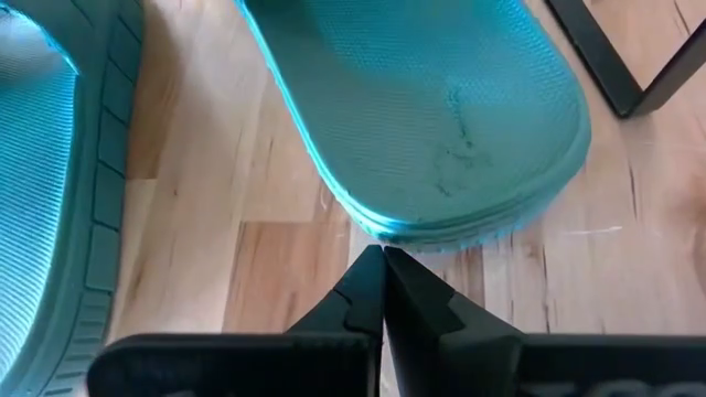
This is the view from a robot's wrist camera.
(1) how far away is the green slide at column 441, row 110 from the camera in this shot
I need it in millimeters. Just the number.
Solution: 126
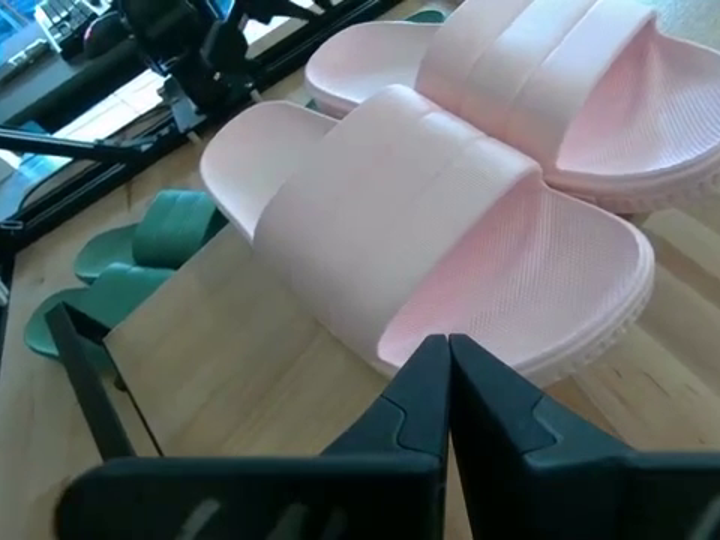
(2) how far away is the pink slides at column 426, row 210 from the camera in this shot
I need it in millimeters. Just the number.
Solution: 160
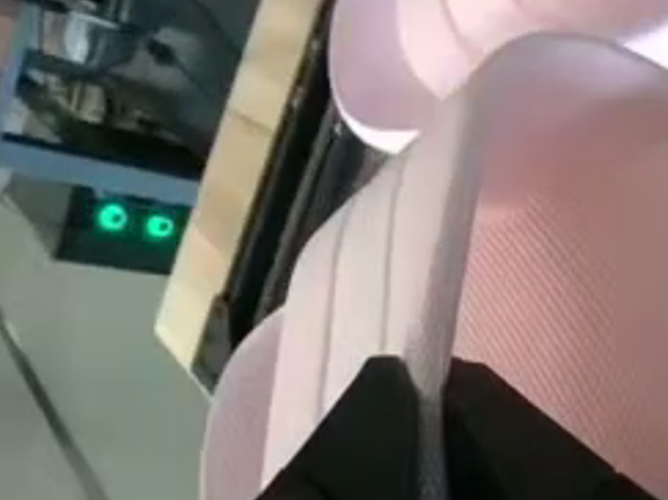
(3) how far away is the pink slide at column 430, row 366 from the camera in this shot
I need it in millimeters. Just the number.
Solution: 100
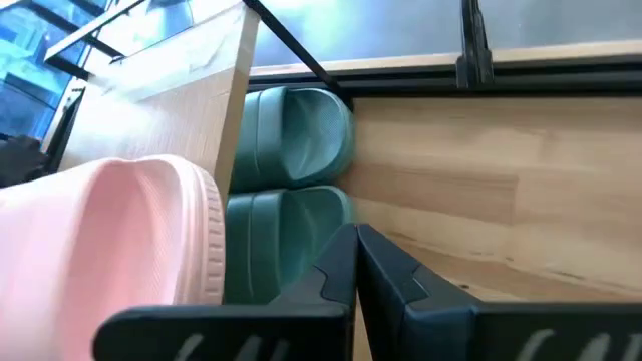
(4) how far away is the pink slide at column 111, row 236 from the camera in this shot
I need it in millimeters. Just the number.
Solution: 149
